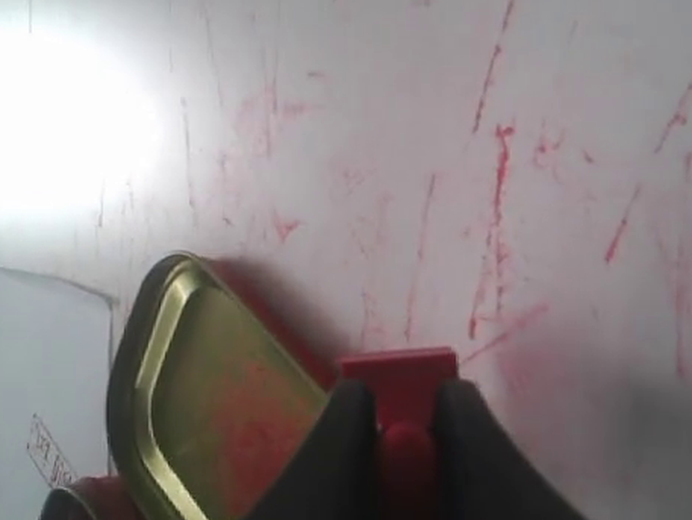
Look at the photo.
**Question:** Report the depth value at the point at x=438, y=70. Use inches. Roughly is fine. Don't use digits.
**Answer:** Seven inches

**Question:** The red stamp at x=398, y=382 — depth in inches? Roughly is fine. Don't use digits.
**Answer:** Four inches

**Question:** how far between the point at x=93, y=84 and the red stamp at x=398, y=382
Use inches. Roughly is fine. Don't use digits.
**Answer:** Eight inches

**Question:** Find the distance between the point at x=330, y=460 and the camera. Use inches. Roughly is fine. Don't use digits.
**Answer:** Four inches

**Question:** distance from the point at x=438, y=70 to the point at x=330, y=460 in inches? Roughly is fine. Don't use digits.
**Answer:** Four inches

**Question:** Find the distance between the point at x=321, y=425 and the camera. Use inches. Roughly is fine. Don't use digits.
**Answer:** Four inches

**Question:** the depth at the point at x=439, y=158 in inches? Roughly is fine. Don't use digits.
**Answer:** Seven inches

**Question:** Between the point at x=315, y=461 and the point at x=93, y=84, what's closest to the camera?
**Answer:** The point at x=315, y=461

